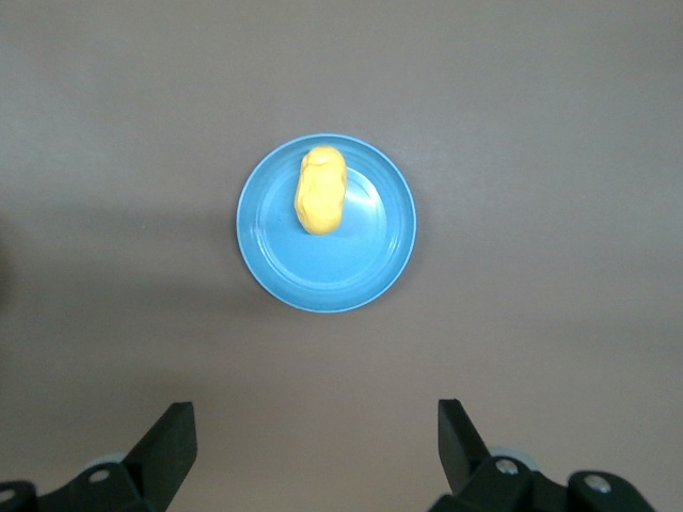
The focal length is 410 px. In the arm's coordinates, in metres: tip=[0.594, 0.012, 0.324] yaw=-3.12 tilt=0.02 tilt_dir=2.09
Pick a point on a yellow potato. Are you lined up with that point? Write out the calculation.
Yellow potato: pixel (321, 191)
Spot straight below the gripper: (328, 272)
Gap right in the picture ~ -0.005 m
Gap up in the picture ~ 0.090 m
Picture right, in the arm's axes = (cos(yaw), sin(yaw)) = (cos(-3.12), sin(-3.12)) = (-1.000, -0.022)
Picture up, in the arm's axes = (-sin(yaw), cos(yaw)) = (0.022, -1.000)
Move = gap right * picture right + gap up * picture up = -0.005 * (-1.000, -0.022) + 0.090 * (0.022, -1.000) = (0.007, -0.090) m
Goal = tip + move = (0.594, 0.012) + (0.007, -0.090) = (0.601, -0.078) m
Length of the move = sqrt(0.007**2 + (-0.090)**2) = 0.090 m
Lined up (within 0.02 m)? 0.090 >= 0.02, so no
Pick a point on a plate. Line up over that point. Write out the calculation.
Plate: pixel (337, 271)
Spot straight below the gripper: (328, 272)
Gap right in the picture ~ 0.010 m
Gap up in the picture ~ 0.000 m
Picture right, in the arm's axes = (cos(yaw), sin(yaw)) = (cos(-3.12), sin(-3.12)) = (-1.000, -0.022)
Picture up, in the arm's axes = (-sin(yaw), cos(yaw)) = (0.022, -1.000)
Move = gap right * picture right + gap up * picture up = 0.010 * (-1.000, -0.022) + 0.000 * (0.022, -1.000) = (-0.010, 0.000) m
Goal = tip + move = (0.594, 0.012) + (-0.010, 0.000) = (0.584, 0.012) m
Length of the move = sqrt((-0.010)**2 + 0.000**2) = 0.010 m
Already lined up (within 0.02 m)? 0.010 < 0.02, so yes
